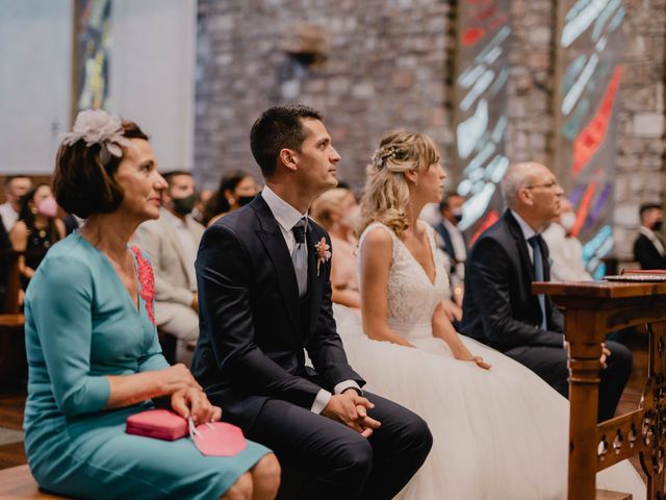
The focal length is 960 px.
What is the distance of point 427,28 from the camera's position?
10.9m

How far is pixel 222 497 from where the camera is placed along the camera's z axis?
2.16 meters

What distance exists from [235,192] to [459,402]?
3.26 meters

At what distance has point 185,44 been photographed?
1277cm

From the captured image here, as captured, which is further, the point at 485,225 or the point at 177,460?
the point at 485,225

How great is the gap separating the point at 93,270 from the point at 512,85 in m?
8.86

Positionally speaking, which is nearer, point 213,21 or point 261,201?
point 261,201

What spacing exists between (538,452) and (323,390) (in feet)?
3.55

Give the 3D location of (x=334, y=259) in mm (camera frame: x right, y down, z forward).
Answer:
(9, 60, 5762)

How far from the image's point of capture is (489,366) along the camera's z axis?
379cm

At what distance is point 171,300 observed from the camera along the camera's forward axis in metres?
5.51

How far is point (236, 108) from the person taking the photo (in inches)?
488

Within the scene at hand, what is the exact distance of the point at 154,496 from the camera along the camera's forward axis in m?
2.20

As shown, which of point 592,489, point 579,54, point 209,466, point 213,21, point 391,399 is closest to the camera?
point 209,466

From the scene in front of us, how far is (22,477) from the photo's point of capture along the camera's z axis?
2.48 meters

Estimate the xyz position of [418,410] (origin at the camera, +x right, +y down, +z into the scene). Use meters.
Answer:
(0.31, 0.58, 3.45)

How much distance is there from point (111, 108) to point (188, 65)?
1194 mm

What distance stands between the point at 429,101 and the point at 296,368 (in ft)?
27.4

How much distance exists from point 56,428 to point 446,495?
5.00 ft

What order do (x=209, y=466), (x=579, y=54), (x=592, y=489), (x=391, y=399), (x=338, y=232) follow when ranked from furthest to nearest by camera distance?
(x=579, y=54) > (x=338, y=232) > (x=391, y=399) > (x=592, y=489) > (x=209, y=466)

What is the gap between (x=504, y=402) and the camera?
11.6 ft

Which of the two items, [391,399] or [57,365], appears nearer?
[57,365]

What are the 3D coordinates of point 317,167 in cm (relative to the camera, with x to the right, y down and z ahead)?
(-5, -26, 304)
